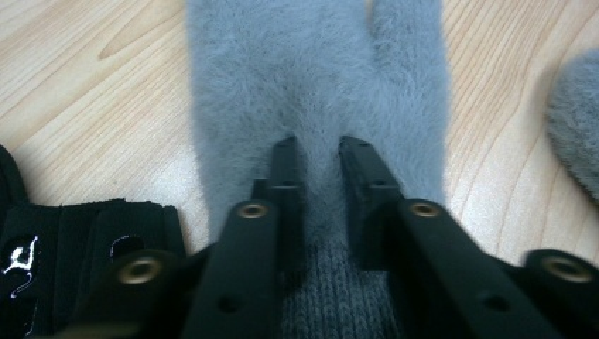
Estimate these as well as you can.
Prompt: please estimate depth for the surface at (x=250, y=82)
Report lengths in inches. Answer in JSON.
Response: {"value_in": 5}

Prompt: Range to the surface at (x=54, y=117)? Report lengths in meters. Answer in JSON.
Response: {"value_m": 0.13}

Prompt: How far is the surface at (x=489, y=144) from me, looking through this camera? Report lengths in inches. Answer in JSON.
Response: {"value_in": 5}

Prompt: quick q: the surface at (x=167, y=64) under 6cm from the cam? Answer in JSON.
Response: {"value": false}

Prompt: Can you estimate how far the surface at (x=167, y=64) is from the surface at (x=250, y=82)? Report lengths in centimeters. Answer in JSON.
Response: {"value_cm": 5}

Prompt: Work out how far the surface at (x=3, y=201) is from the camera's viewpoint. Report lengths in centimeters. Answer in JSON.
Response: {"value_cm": 10}

